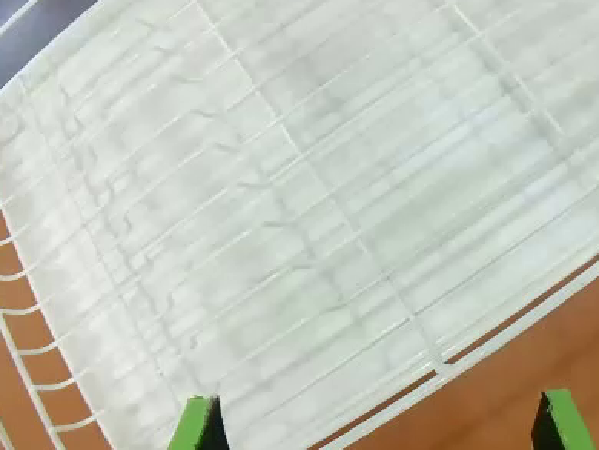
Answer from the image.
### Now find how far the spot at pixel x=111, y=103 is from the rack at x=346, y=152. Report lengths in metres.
approximately 0.168 m

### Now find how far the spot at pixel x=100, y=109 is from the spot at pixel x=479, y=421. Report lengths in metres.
approximately 0.309 m

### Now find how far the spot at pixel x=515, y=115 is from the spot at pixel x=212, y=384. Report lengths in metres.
approximately 0.231 m

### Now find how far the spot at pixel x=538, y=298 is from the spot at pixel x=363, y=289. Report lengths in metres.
approximately 0.094 m

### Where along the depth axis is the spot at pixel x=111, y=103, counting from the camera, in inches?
approximately 14.2 in

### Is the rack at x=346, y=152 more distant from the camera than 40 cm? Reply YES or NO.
NO

